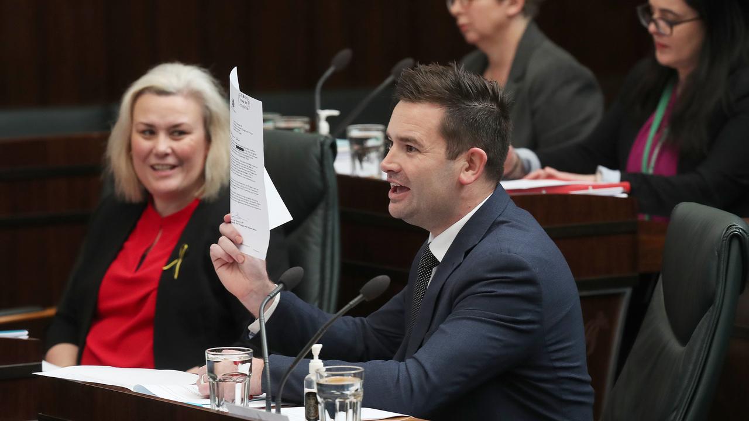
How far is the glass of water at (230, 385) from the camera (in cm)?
615.8
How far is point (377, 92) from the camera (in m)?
7.461
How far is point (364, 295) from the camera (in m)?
6.125
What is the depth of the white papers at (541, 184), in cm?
712.6
